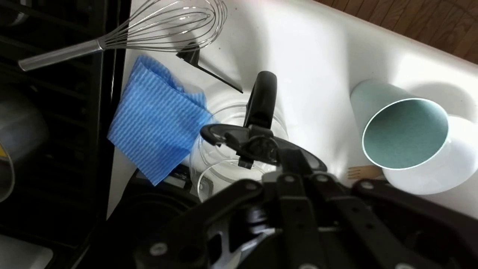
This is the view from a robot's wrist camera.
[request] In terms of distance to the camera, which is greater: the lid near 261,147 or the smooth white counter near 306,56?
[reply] the smooth white counter
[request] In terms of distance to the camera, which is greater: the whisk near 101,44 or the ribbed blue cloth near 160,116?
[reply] the ribbed blue cloth
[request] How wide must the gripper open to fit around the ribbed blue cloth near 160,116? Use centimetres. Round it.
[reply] 15 cm
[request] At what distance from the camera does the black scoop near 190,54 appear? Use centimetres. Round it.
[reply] 40 cm
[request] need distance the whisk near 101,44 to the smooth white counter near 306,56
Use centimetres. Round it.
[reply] 29 cm
